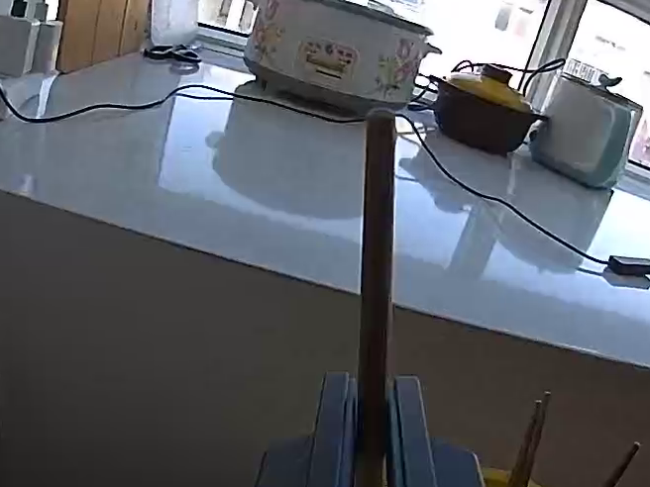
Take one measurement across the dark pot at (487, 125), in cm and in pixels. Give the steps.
Real size ≈ 14.9 cm
Edge pixels: (435, 104), (525, 137)
Size in pixels = √((525 - 435)² + (137 - 104)²) = 96 px
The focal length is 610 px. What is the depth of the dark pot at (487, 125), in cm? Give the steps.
Depth = focal length × real size / size in pixels = 610 × 14.9 / 96 = 94.7 cm
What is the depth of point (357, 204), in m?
0.535
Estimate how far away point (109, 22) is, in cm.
72.3
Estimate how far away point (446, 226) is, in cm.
54.9
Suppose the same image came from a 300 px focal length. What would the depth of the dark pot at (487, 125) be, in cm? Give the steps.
Depth = focal length × real size / size in pixels = 300 × 14.9 / 96 = 46.6 cm
